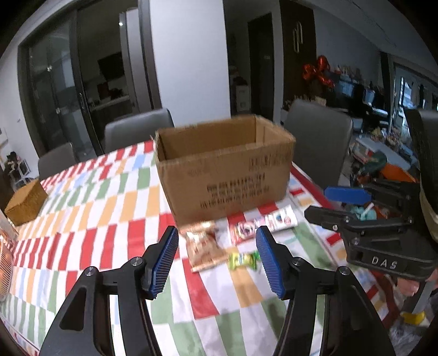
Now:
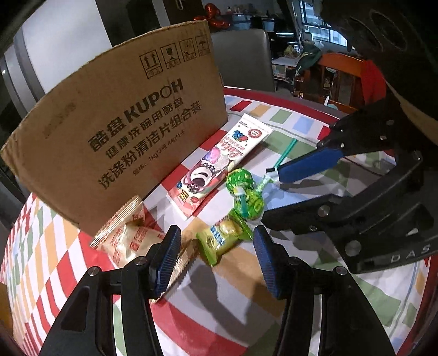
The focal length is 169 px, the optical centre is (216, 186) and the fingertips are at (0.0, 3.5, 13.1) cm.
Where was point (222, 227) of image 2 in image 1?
[244, 256]
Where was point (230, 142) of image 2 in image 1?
[273, 219]
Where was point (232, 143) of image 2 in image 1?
[273, 220]
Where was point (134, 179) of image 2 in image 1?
[216, 211]
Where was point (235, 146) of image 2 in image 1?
[274, 222]
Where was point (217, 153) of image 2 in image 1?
[263, 220]
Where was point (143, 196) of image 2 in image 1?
[214, 219]
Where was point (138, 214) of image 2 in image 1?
[211, 229]
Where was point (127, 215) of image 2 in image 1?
[207, 228]
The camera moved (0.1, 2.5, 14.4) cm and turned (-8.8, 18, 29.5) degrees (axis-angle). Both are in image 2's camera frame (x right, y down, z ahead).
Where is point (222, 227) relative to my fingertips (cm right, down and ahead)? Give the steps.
Match in image 1: (244, 256)
Lens distortion: small
Without the rotation = (244, 256) rotated by (8.8, -18, -29.5) degrees = (215, 219)
Shift in y = 219 - 227 = -8 px, too small to triangulate
Depth by eye ≈ 12.8 cm
Right of the camera = (x - centre x) · depth / focal length = (222 - 216) · 12.8 / 169 = 0.5 cm
Down from the camera = (y - centre y) · depth / focal length = (227 - 186) · 12.8 / 169 = 3.1 cm
From the fingertips = (right, down, depth) - fingertips = (0.5, 3.1, 12.8) - (0.0, 3.5, 13.1) = (0.5, -0.4, -0.3) cm
Would the fingertips close on that exact spot? yes
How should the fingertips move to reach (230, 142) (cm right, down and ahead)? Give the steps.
Match in image 1: (273, 219)
Lens distortion: small
Without the rotation = (273, 219) rotated by (8.8, -18, -29.5) degrees = (222, 175)
Shift in y = 175 - 142 = 33 px
Pixels from centre = 175 - 186 = -11 px
Depth = (focal length · move down - pixels from centre · move ahead) / shift = (169 · 2.5 - (-11) · 14.4) / 33 = (422.5 - (-158.4)) / 33 = 580.9 / 33 = 17.6 cm
Right of the camera = (x - centre x) · depth / focal length = (230 - 216) · 17.6 / 169 = 1.5 cm
Down from the camera = (y - centre y) · depth / focal length = (142 - 186) · 17.6 / 169 = -4.6 cm
From the fingertips = (right, down, depth) - fingertips = (1.5, -4.6, 17.6) - (0.0, 3.5, 13.1) = (1.5, -8.1, 4.5) cm
Would the fingertips close on that exact spot? no
